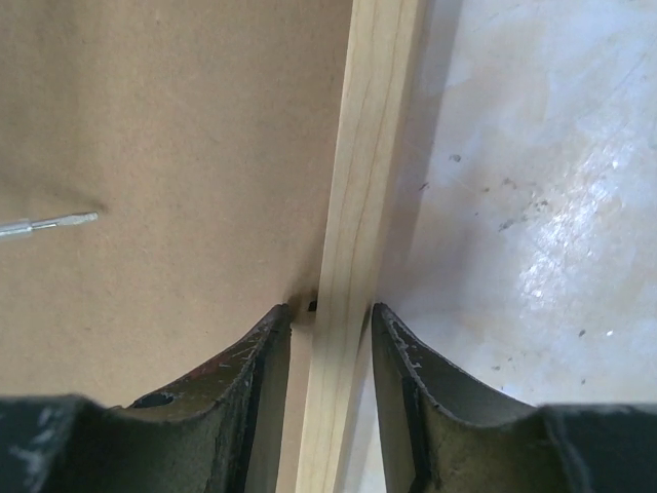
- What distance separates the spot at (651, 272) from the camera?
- Approximately 11.9 centimeters.
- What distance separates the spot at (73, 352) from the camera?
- Approximately 19.6 centimeters.
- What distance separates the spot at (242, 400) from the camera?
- Approximately 7.4 centimeters.
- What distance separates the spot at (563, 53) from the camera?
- Approximately 10.6 centimeters.
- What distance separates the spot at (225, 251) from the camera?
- Approximately 15.1 centimeters.
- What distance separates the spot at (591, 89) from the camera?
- Approximately 10.7 centimeters.
